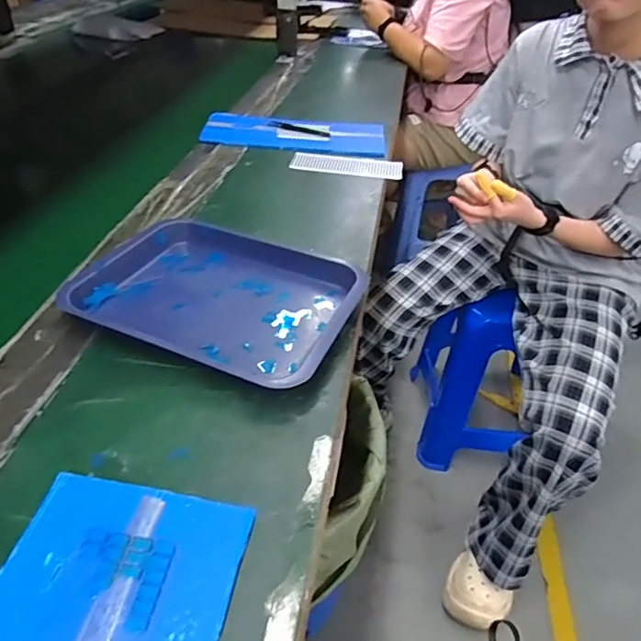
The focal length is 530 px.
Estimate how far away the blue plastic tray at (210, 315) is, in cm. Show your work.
Edges: (67, 282), (314, 374)
Real span ≈ 29.1 cm
Apparent span = √((314 - 67)² + (374 - 282)²) = 264 px
Depth = focal length × real span / apparent span = 530 × 29.1 / 264 = 58.4 cm
